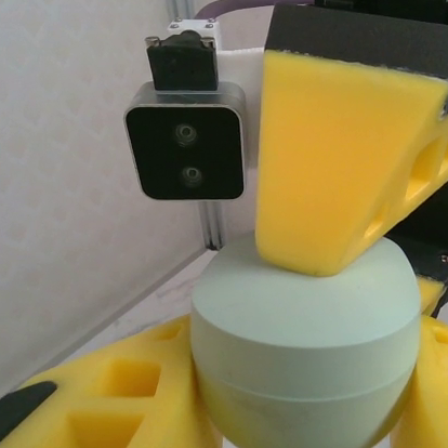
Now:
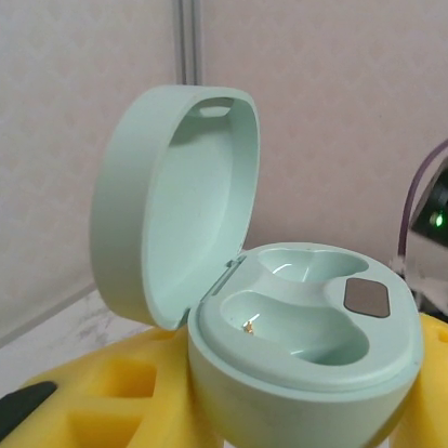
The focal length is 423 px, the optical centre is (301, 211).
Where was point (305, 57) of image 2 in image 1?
hidden
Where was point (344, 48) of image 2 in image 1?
hidden
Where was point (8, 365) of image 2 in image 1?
hidden
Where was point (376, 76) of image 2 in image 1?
hidden
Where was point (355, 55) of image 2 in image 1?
hidden
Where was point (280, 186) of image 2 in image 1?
hidden
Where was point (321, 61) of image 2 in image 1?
hidden
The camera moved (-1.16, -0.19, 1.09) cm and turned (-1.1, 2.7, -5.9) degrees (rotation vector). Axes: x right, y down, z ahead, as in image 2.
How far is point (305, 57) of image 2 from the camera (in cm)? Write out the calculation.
Same point in image 1: hidden, so can't triangulate
Depth by eye: about 69.8 cm
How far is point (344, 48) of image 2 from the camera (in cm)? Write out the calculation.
Same point in image 1: hidden, so can't triangulate
Depth by eye: about 66.5 cm
